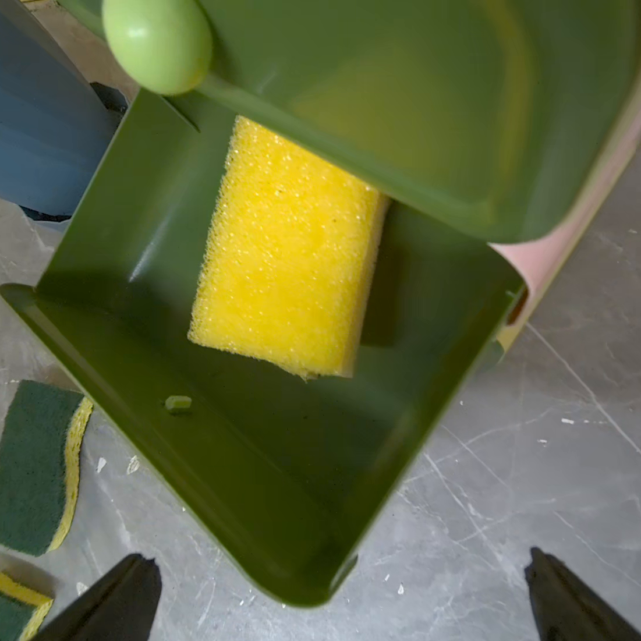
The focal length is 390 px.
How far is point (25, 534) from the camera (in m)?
0.285
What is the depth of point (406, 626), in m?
0.224
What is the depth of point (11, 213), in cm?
39.4
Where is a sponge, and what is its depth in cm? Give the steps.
Pixel: (282, 294)
Endpoints: (209, 233), (372, 268)
Size in the image = sqrt((372 - 209)^2 + (268 - 233)^2) = 167 px
True size: about 7.0 cm
Depth = focal length * true size / size in the image = 390 * 7.0 / 167 = 16.3 cm
